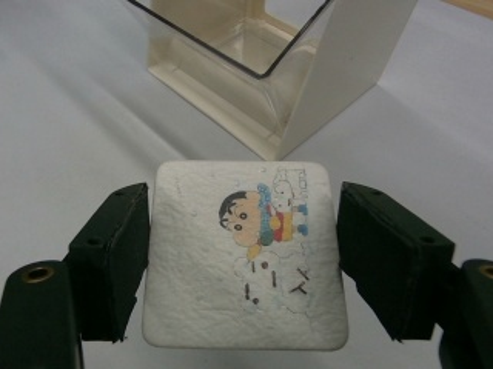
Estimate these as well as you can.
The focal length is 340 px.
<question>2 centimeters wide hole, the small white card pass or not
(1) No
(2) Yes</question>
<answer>1</answer>
